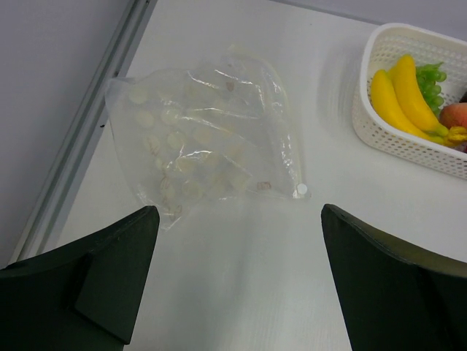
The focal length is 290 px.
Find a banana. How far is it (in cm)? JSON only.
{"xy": [414, 106], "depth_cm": 45.6}
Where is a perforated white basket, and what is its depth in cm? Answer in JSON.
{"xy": [392, 40], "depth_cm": 51.1}
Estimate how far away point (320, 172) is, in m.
0.469
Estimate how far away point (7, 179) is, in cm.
39.4
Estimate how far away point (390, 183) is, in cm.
47.2
